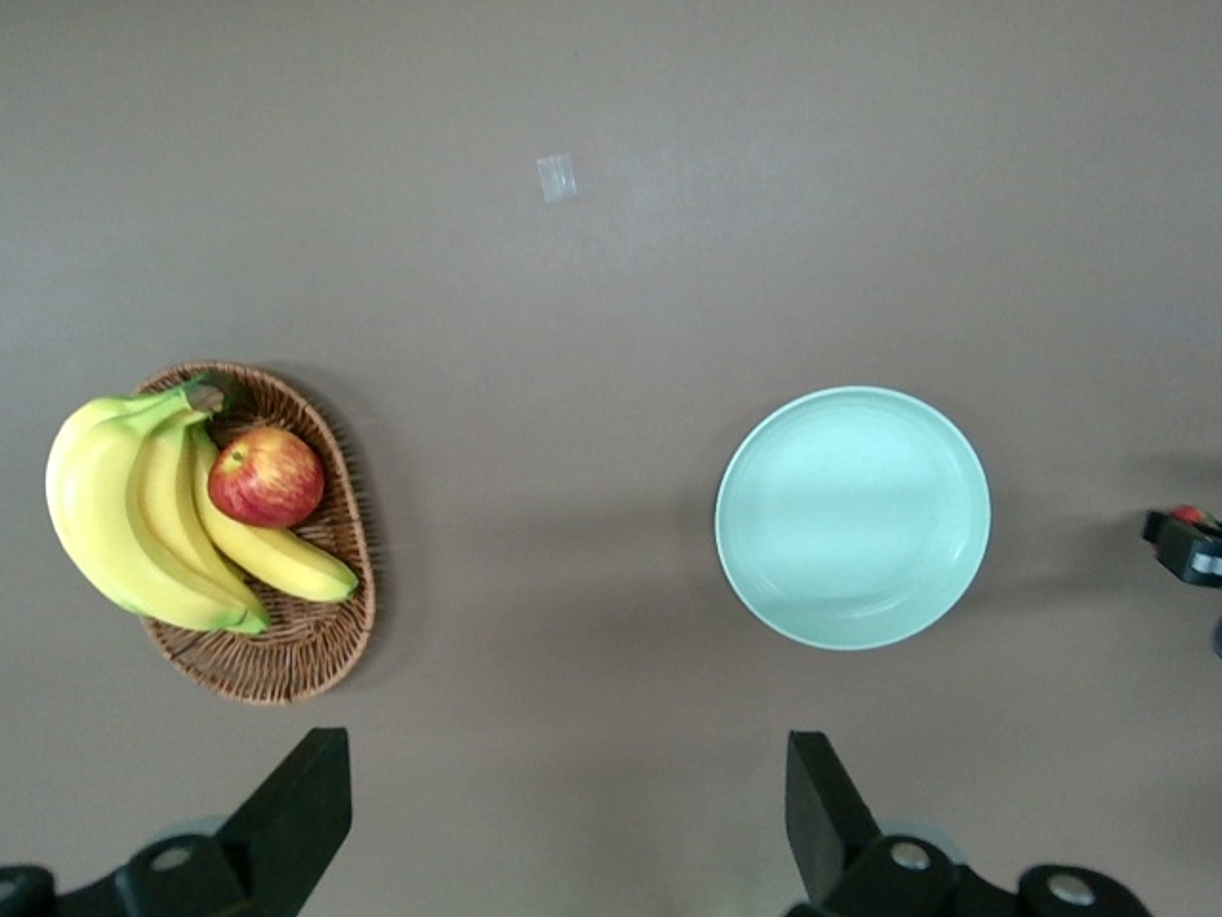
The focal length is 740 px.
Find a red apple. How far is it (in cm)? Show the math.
Pixel: (264, 478)
Edges: (266, 426), (266, 526)
Size in pixels = 526 - 426 = 100 px
Real size ≈ 7.2 cm
Depth = focal length · real size / size in pixels = 740 · 7.2 / 100 = 53.3 cm
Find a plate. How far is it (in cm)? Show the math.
Pixel: (854, 514)
Edges: (716, 517), (990, 517)
Size in pixels = 990 - 716 = 274 px
Real size ≈ 19.5 cm
Depth = focal length · real size / size in pixels = 740 · 19.5 / 274 = 52.7 cm
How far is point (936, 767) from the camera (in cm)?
59.1
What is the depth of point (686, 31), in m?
0.51
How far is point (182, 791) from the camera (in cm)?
66.1
